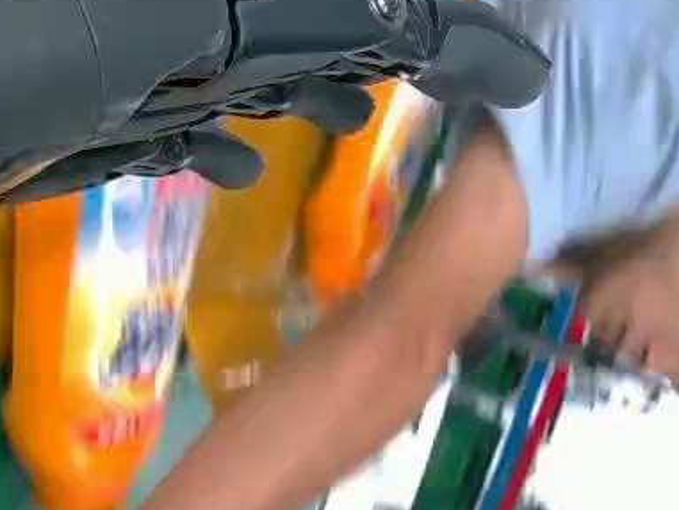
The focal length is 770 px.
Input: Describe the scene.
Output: Dark grey robotic fingers reach in from the top left, near several orange and yellow bottles that appear upside down. A person's bare arm crosses the middle of the view, and part of the person's face and light blue clothing is visible on the right. The image is blurry, with green, blue and red stripes and a bright white area at the lower right.
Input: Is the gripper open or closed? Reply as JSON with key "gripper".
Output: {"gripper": "open"}
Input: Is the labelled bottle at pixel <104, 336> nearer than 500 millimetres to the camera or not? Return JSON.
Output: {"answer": true}
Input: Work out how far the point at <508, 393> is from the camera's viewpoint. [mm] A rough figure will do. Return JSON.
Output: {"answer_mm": 2392}
